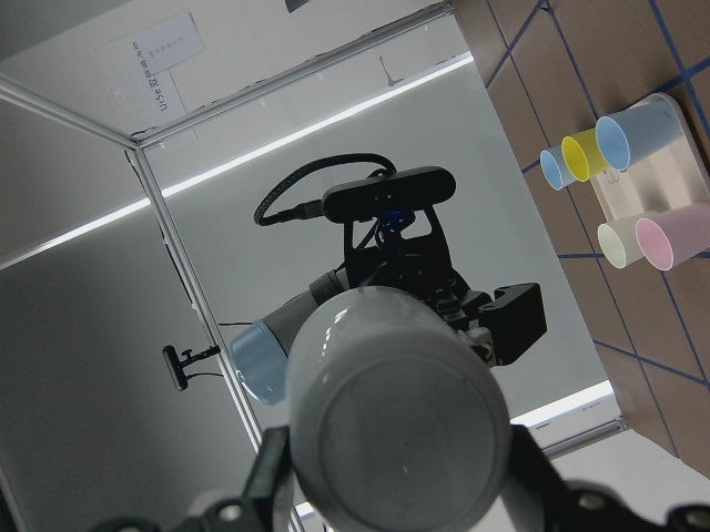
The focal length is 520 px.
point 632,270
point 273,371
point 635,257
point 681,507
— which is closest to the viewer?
point 681,507

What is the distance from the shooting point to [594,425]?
4.512 ft

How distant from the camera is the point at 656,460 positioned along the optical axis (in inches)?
52.36

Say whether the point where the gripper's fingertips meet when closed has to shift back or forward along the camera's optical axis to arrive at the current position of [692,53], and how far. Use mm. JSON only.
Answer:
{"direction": "forward", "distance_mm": 435}

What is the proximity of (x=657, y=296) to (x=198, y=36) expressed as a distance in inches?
96.12

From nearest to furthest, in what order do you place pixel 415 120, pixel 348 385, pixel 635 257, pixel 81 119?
pixel 348 385, pixel 635 257, pixel 81 119, pixel 415 120

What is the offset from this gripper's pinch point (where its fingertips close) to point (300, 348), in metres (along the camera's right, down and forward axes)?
(-0.031, -0.030, 0.015)

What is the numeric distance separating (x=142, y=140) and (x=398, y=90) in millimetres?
1378

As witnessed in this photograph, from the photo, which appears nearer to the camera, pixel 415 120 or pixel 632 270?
pixel 632 270

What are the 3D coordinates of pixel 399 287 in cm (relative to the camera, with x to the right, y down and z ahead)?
(2.6, 1.3, 31.2)

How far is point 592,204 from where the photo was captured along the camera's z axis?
1.008 m

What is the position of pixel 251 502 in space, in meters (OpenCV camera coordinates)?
(-0.023, 0.052, 0.112)

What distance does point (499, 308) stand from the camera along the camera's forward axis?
0.234m

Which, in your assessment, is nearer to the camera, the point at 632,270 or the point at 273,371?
the point at 273,371

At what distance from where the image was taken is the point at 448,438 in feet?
0.434

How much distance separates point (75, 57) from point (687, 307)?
2872 mm

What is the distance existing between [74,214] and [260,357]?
8.061ft

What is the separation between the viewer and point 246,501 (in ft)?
0.367

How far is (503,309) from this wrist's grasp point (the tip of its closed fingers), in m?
0.097

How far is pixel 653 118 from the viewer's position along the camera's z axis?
652 mm

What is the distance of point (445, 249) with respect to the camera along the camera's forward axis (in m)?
0.329

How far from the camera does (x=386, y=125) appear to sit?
2.420 metres

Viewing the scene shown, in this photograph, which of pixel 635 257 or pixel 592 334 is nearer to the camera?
pixel 635 257

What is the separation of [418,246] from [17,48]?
3094mm

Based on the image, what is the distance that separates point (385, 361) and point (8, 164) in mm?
2971

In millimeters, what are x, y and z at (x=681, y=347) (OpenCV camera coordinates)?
(569, 143, 902)

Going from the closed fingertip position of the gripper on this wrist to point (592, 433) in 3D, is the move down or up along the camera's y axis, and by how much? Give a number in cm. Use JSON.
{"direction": "down", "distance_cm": 38.3}
